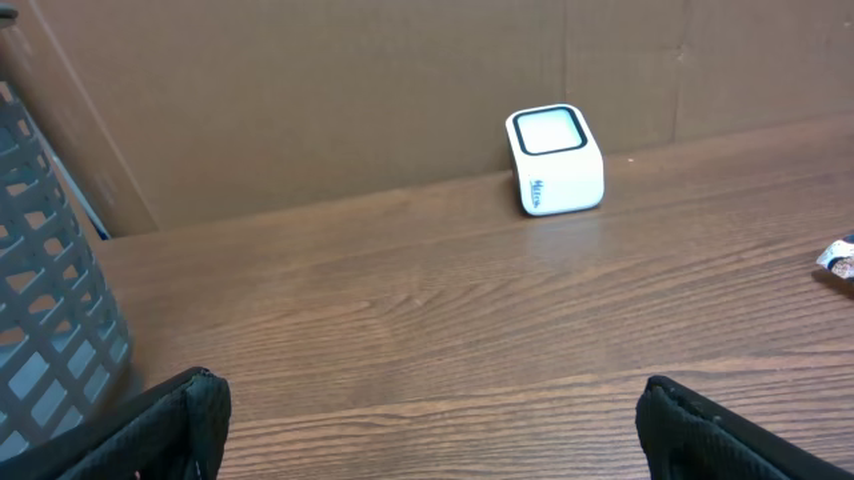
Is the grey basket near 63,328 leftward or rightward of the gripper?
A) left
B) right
A

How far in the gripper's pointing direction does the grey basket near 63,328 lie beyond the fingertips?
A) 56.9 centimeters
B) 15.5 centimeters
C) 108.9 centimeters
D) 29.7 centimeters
B

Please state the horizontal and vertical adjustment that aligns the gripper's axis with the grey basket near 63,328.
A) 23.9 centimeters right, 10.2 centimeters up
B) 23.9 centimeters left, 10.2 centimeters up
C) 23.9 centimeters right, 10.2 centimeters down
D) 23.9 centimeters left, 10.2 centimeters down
D

